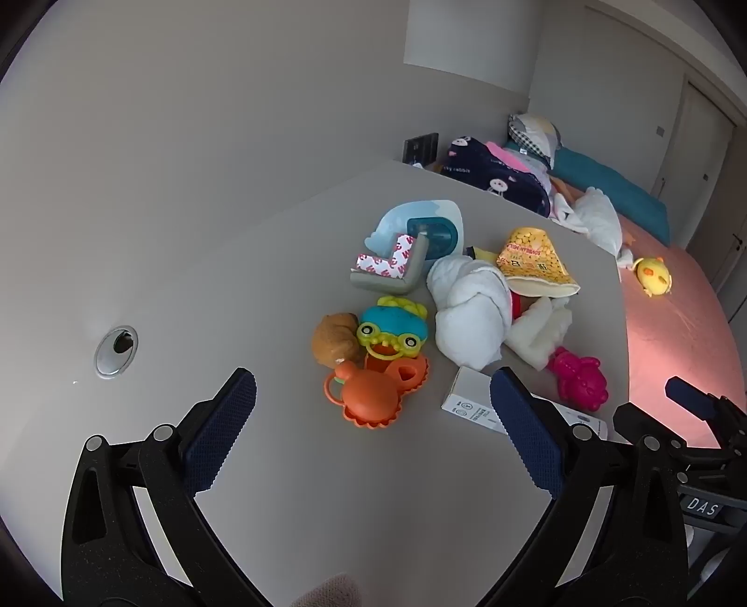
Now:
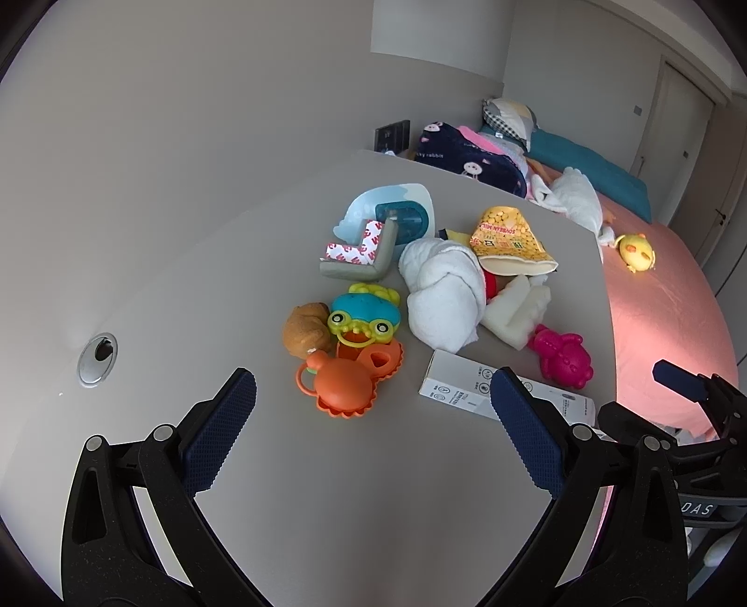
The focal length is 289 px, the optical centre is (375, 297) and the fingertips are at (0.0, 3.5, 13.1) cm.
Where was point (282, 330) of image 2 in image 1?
[311, 337]
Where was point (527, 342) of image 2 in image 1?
[547, 363]
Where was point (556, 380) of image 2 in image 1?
[573, 402]
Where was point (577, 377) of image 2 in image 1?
[593, 399]
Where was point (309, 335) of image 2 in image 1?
[339, 346]
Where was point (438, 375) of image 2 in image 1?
[462, 391]
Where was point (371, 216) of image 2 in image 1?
[402, 230]
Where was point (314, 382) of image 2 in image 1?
[342, 392]
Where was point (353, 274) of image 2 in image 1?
[383, 287]
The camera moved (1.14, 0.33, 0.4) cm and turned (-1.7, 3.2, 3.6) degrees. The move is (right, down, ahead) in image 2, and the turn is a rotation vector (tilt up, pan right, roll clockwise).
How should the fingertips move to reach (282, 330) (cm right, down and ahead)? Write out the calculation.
Match in image 1: (311, 337)
Lens distortion: too large to triangulate
Depth by eye ≈ 23.2 cm
Right of the camera ≈ -7.7 cm
Down from the camera ≈ 2.7 cm
Offset = (right, down, depth) - fingertips = (-7.7, 2.7, 23.2) - (0.0, 3.5, 13.1) = (-7.7, -0.8, 10.1) cm
Between the fingers? no
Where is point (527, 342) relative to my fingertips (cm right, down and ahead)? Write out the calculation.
Match in image 1: (547, 363)
Lens distortion: too large to triangulate
Depth by eye ≈ 21.7 cm
Right of the camera ≈ 12.9 cm
Down from the camera ≈ 3.8 cm
Offset = (right, down, depth) - fingertips = (12.9, 3.8, 21.7) - (0.0, 3.5, 13.1) = (12.9, 0.3, 8.6) cm
Between the fingers? no
